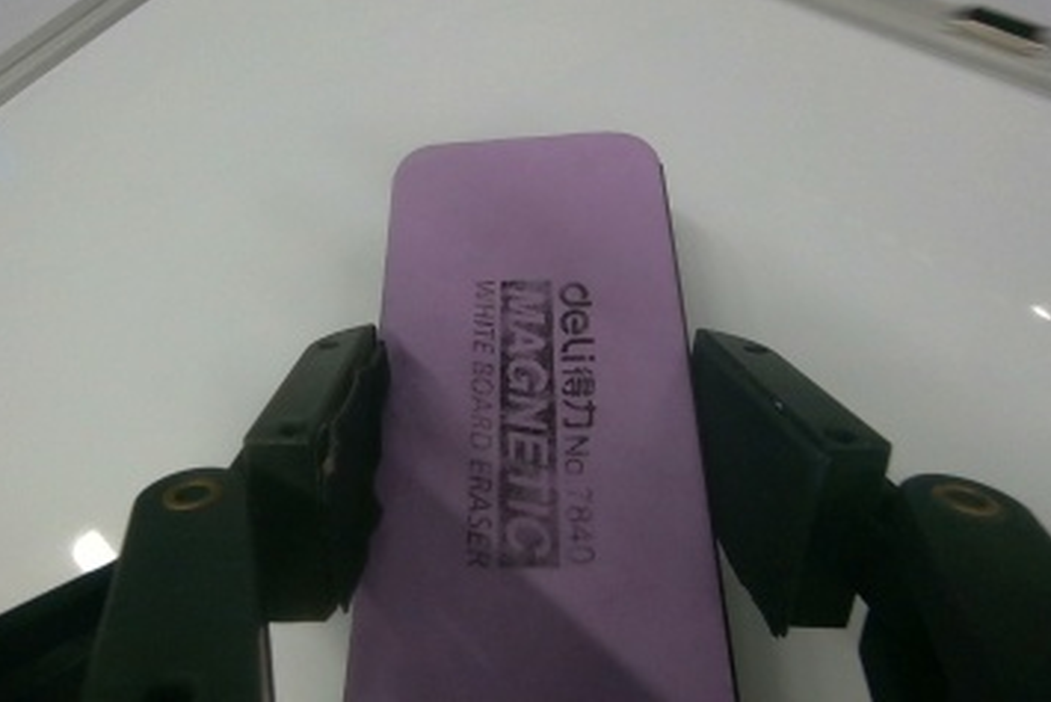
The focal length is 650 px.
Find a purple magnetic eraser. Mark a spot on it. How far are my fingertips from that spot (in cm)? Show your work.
Where the fingertips would meet: at (520, 383), depth ~ 11.2 cm
Purple magnetic eraser: at (537, 599), depth ~ 7.7 cm
Forward = object depth - fingertip depth = 7.7 - 11.2 = -3.5 cm
Right of the fingertips ~ -0.1 cm
Down from the fingertips ~ 2.4 cm
Total distance = sqrt(forward**2 + right**2 + down**2) = sqrt((-3.5)**2 + (-0.1)**2 + 2.4**2) = 4.2 cm
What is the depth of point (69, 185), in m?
0.174
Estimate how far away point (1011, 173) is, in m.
0.142
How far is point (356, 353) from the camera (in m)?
0.088
